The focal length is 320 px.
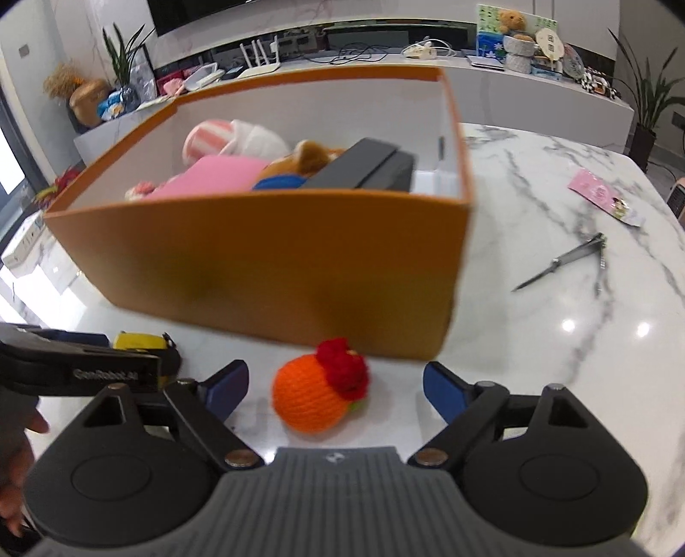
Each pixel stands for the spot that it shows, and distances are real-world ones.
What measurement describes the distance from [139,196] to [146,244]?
0.090m

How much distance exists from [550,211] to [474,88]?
114.7 cm

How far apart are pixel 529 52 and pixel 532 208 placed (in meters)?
1.273

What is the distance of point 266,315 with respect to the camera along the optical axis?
0.605ft

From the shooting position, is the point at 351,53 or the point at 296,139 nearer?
the point at 296,139

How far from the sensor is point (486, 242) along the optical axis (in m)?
0.244

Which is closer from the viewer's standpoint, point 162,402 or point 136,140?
point 162,402

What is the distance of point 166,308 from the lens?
217mm

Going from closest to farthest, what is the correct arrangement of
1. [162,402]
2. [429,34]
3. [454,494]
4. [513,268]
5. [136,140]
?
[454,494] < [162,402] < [513,268] < [136,140] < [429,34]

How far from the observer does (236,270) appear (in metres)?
0.155

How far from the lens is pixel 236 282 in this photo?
0.536 ft

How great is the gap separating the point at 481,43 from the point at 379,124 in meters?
1.373

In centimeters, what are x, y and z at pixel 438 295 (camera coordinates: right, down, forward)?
(4.5, 0.3, 13.7)

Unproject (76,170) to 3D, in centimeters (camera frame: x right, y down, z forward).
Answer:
(-214.8, -96.5, 184.1)

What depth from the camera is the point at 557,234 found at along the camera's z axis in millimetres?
241

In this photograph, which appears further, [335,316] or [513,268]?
[513,268]

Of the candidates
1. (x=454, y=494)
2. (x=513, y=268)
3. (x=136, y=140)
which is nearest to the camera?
(x=454, y=494)

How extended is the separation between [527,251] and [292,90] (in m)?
0.263

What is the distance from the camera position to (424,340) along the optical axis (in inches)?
6.68

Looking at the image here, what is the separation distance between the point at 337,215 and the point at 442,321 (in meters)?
0.077

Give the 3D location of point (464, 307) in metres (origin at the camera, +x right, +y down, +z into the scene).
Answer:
(0.087, 0.014, 0.209)

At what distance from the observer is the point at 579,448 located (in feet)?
0.159

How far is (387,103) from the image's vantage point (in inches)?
10.32
